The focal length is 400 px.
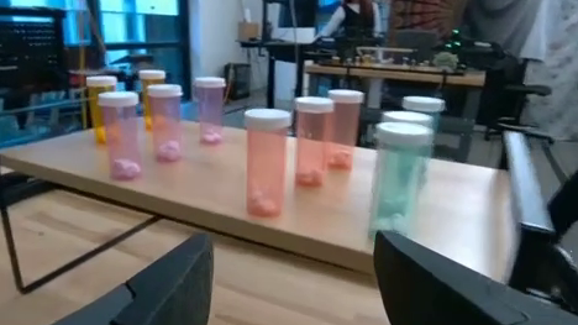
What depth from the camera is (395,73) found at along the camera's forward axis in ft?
9.190

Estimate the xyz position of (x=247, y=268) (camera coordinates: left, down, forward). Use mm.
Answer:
(48, 121, 451)

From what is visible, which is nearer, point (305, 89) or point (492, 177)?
point (492, 177)

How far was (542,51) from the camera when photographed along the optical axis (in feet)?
13.100

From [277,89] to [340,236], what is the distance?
404.4cm

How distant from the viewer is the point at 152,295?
0.067 metres

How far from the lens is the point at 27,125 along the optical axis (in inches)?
125.30

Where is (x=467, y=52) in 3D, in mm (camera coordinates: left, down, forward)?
(-1232, -761, 2885)

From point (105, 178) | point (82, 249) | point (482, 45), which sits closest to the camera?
point (105, 178)

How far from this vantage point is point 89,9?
3.891 meters

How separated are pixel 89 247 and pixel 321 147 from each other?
34.4 cm

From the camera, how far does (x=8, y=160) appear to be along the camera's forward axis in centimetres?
33.0

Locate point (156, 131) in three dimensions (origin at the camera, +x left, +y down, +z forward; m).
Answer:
(0.111, -0.026, 0.329)

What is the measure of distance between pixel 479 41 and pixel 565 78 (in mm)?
1632

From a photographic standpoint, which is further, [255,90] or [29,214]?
[255,90]

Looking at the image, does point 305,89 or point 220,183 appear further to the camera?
point 305,89

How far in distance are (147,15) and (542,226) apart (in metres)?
5.031

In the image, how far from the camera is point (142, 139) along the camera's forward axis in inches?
15.45

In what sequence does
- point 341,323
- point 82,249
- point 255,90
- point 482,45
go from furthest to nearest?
point 255,90 → point 482,45 → point 82,249 → point 341,323

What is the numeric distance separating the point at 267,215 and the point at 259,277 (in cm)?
21.5

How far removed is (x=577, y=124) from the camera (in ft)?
12.964

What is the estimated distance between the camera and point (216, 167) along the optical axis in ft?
1.070

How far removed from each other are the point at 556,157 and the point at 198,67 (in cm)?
398.7
